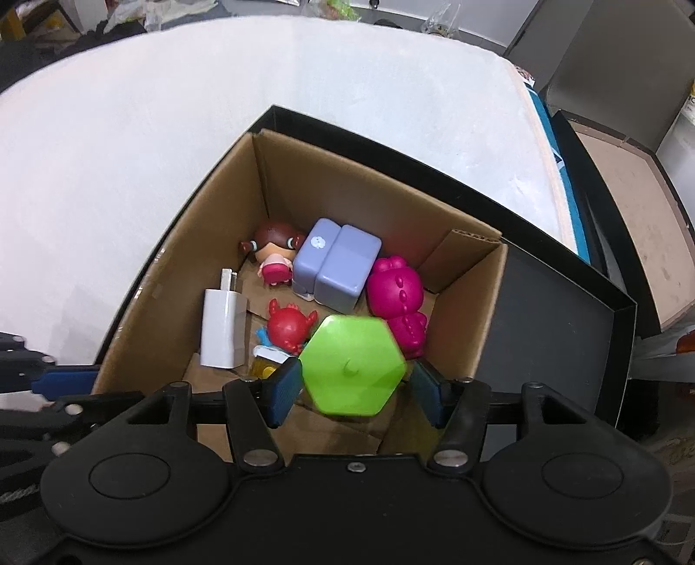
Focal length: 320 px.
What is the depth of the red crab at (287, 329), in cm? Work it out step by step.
True size ≈ 3.2 cm
Endpoints: (282, 349), (295, 304)
Size in pixels = √((295 − 282)² + (349 − 304)²) = 47 px
Depth = focal length × true size ÷ size in pixels = 320 × 3.2 ÷ 47 = 21.8 cm
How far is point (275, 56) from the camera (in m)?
0.32
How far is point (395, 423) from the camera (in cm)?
20.8
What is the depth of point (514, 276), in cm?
27.9
